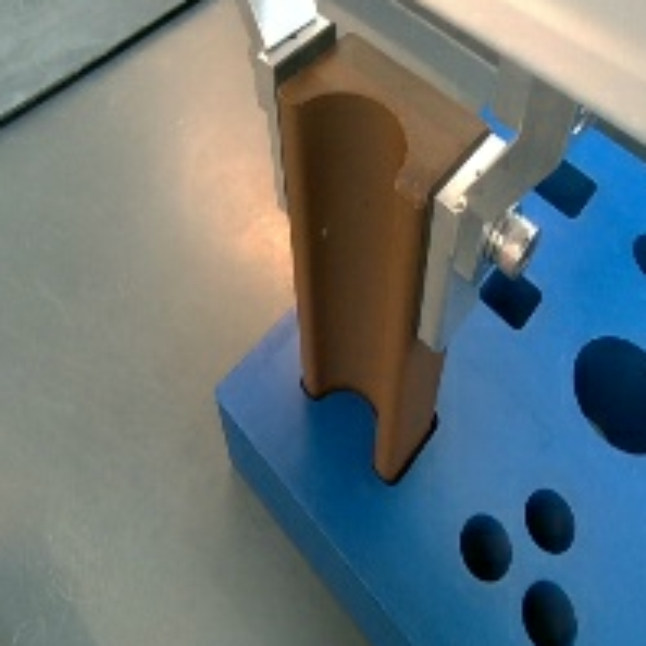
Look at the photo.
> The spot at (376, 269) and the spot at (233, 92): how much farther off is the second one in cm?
about 21.9cm
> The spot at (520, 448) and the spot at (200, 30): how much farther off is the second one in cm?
about 20.7cm
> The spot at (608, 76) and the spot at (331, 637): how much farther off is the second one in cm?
about 14.3cm
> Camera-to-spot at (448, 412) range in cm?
about 20.4cm
